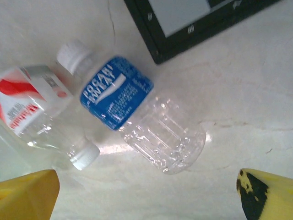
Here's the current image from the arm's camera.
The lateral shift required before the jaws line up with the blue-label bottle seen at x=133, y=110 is 0.012 m to the left.
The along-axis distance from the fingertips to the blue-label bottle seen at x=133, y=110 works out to 0.076 m.
